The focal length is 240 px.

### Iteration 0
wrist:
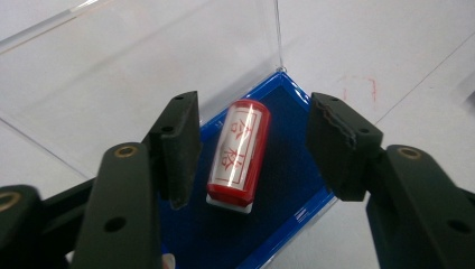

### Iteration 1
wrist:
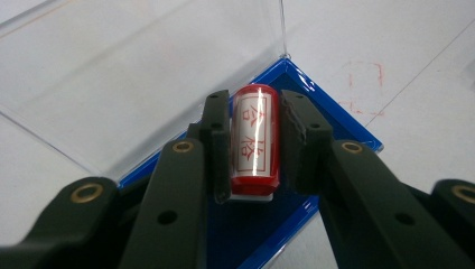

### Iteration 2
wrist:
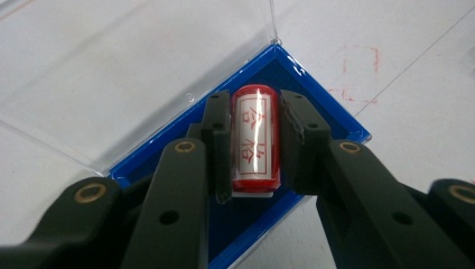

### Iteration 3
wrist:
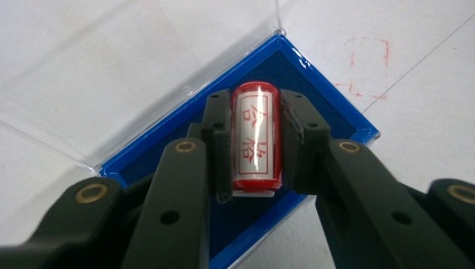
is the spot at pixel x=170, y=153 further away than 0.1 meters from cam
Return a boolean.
False
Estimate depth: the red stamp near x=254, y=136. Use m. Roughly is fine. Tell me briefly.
It's about 0.10 meters away.
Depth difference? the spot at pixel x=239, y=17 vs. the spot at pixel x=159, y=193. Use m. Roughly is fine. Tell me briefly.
Roughly 0.11 meters.
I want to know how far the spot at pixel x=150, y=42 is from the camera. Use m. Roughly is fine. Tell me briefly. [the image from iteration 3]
The spot at pixel x=150, y=42 sits about 0.17 meters away.
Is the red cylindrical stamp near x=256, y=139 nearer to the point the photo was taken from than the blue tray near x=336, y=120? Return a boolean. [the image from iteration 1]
True
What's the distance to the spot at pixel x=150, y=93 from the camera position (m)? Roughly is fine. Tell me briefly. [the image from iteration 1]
The camera is 0.17 meters from the spot at pixel x=150, y=93.
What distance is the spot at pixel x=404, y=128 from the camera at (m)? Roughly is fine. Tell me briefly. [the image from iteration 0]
Its depth is about 0.17 meters.
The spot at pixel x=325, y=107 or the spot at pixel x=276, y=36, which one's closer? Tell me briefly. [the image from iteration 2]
The spot at pixel x=325, y=107 is closest.
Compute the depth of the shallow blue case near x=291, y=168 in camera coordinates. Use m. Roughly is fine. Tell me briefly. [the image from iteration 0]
0.15 meters, roughly.
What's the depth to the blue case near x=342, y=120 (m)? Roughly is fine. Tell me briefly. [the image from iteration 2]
0.15 meters, roughly.
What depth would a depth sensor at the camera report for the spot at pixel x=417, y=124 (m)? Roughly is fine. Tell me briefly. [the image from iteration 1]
0.17 meters.
